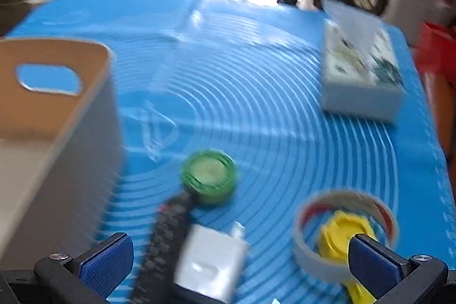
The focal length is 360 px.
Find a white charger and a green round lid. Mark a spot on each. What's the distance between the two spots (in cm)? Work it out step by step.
White charger: at (208, 267), depth ~ 23.7 cm
Green round lid: at (209, 176), depth ~ 30.1 cm
Difference in the image plane ~ 6.0 cm
Depth difference = 30.1 - 23.7 = 6.4 cm
Distance = sqrt(difference in the image plane**2 + depth difference**2) = sqrt(6.0**2 + 6.4**2) = 8.8 cm
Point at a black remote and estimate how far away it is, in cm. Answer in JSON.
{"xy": [160, 260], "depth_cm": 22.7}
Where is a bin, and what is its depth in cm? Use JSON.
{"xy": [24, 51], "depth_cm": 27.6}
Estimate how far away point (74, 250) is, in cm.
22.8
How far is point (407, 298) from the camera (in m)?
0.070
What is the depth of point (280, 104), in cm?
39.7
